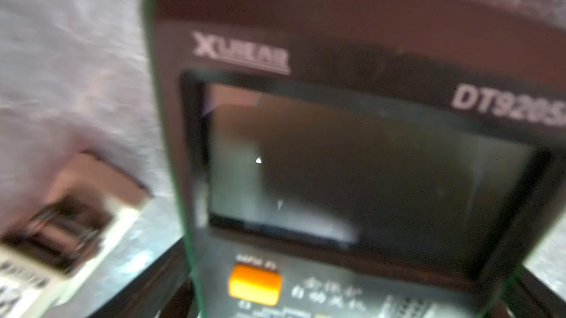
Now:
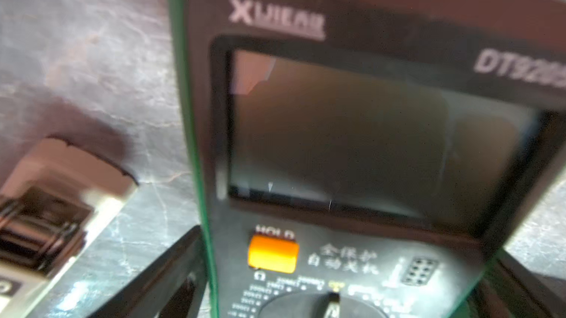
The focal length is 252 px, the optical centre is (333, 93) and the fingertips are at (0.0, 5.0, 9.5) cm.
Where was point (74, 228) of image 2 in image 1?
[95, 233]
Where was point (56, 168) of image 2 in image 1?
[86, 179]
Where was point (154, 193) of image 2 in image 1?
[167, 205]
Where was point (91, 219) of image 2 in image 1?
[113, 225]
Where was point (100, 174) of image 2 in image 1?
[120, 187]
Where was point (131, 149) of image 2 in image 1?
[145, 167]
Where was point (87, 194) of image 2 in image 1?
[109, 203]
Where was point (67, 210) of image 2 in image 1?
[96, 215]
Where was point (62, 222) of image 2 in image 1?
[90, 225]
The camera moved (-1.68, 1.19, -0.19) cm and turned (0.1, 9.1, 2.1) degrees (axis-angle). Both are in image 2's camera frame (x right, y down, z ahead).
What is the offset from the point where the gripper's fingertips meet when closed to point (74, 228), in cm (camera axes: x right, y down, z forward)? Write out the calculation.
In image 1: (95, 233)
Lens distortion: small
Corrected for the turn = (95, 233) rotated by (-0.1, -9.1, -2.1) degrees = (12, 272)
Disparity in x = 12 - 74 = -62 px
Pixels from centre = 12 - 333 = -321 px
Depth = (focal length * move right - pixels from centre * move ahead) / disparity = (252 * (-1.68) - (-321) * (-0.19)) / (-62) = (-423.36 - 60.99) / (-62) = -484.35 / (-62) = 7.8 cm
Right of the camera ~ -8.0 cm
Down from the camera ~ 3.9 cm
From the fingertips = (right, down, depth) - fingertips = (-8.0, 3.9, 7.8) - (0.0, 5.0, 9.5) = (-8.0, -1.1, -1.7) cm
If I closed now, would that point be between the fingertips? no
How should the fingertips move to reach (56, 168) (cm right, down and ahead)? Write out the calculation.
In image 1: (86, 179)
Lens distortion: small
Corrected for the turn = (86, 179) rotated by (-0.1, -9.1, -2.1) degrees = (-4, 208)
Disparity in x = -4 - 56 = -60 px
Pixels from centre = -4 - 333 = -337 px
Depth = (focal length * move right - pixels from centre * move ahead) / disparity = (252 * (-1.68) - (-337) * (-0.19)) / (-60) = (-423.36 - 64.03) / (-60) = -487.39 / (-60) = 8.1 cm
Right of the camera = (x - centre x) * depth / focal length = (56 - 333) * 8.1 / 252 = -8.9 cm
Down from the camera = (y - centre y) * depth / focal length = (168 - 93) * 8.1 / 252 = 2.4 cm
From the fingertips = (right, down, depth) - fingertips = (-8.9, 2.4, 8.1) - (0.0, 5.0, 9.5) = (-8.9, -2.6, -1.4) cm
If I closed now, would that point be between the fingertips? no
